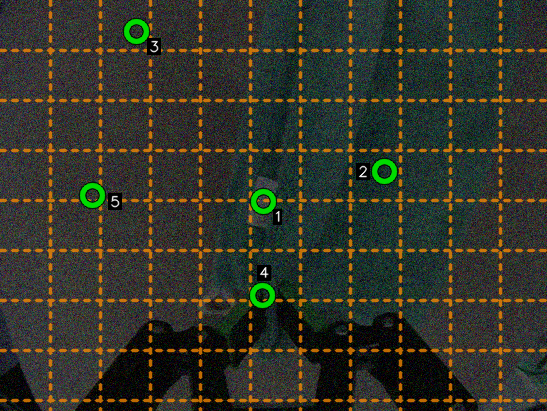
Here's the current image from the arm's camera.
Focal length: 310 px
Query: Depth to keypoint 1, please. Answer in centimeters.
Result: 18.3
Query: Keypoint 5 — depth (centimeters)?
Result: 20.1
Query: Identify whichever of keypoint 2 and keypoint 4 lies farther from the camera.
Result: keypoint 2
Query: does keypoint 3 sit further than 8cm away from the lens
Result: yes
